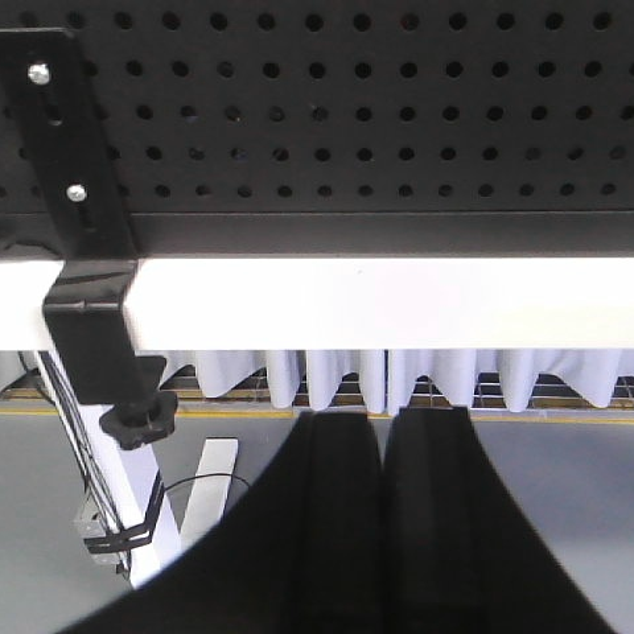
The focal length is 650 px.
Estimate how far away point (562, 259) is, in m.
0.286
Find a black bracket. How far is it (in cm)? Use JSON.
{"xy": [40, 69], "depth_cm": 23.0}
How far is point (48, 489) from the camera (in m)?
1.196
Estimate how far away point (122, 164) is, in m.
0.256
